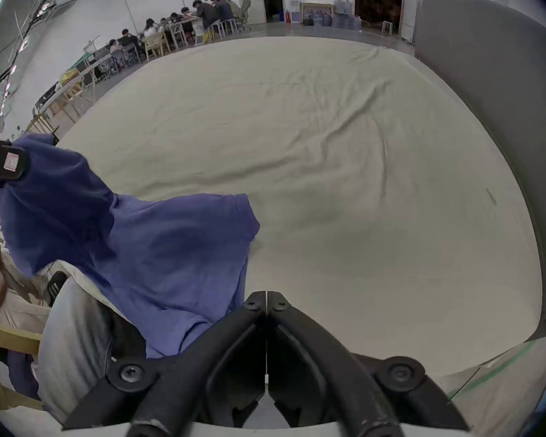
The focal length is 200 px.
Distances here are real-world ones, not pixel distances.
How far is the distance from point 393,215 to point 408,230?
0.104 feet

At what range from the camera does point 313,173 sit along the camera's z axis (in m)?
0.296

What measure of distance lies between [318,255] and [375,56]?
38.50 inches

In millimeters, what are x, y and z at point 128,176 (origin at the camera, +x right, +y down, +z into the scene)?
(-306, -86, 333)

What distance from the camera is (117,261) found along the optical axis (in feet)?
0.766

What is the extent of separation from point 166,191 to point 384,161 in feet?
1.263

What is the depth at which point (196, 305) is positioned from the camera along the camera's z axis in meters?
0.210

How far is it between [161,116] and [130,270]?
435 mm

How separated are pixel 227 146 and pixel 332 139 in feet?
0.646

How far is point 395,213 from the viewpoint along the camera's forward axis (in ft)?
0.831

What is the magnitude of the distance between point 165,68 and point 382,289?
128.2 cm

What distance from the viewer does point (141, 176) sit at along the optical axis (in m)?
0.328

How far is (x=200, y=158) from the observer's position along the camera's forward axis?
33.2 cm

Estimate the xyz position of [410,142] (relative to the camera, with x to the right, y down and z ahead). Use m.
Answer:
(0.290, -0.154, 0.322)

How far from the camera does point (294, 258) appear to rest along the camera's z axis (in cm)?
23.8

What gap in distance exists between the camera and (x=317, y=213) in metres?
0.263

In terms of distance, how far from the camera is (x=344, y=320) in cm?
19.7

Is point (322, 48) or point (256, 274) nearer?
point (256, 274)

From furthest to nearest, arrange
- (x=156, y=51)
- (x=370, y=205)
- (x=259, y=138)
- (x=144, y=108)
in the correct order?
(x=156, y=51)
(x=144, y=108)
(x=259, y=138)
(x=370, y=205)

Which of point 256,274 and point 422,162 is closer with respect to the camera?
point 256,274

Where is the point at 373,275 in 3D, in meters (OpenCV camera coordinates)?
(0.126, 0.072, 0.218)

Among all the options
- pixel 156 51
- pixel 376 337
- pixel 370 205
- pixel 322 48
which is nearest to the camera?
pixel 376 337

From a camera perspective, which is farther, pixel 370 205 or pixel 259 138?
pixel 259 138
